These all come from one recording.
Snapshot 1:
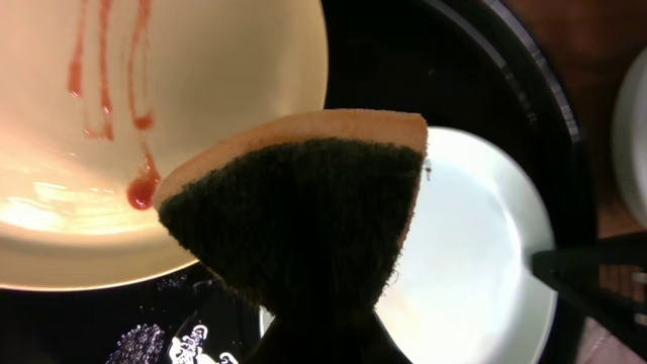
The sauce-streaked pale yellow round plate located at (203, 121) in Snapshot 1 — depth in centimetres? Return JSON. {"value_cm": 15.3}
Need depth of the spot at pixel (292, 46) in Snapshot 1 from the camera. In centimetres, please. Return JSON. {"value_cm": 15.1}
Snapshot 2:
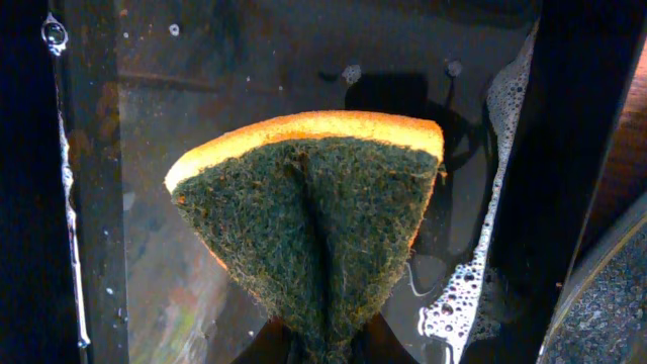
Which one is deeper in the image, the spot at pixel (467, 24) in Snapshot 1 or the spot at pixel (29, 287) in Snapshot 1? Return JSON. {"value": "spot at pixel (467, 24) in Snapshot 1"}
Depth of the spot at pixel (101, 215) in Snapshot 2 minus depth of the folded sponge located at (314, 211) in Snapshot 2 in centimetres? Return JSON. {"value_cm": 6.6}
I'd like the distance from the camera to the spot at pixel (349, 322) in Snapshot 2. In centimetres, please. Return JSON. {"value_cm": 7.2}
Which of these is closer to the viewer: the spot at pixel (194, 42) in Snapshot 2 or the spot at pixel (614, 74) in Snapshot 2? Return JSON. {"value": "spot at pixel (614, 74) in Snapshot 2"}
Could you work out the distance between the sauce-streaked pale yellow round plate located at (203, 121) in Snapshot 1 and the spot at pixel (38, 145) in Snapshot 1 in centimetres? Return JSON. {"value_cm": 6.5}
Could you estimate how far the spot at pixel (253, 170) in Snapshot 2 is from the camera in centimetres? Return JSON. {"value_cm": 7.3}
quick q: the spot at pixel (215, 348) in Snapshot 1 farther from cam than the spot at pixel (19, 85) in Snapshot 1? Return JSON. {"value": true}
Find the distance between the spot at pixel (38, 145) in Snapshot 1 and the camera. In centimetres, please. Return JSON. {"value_cm": 13.3}
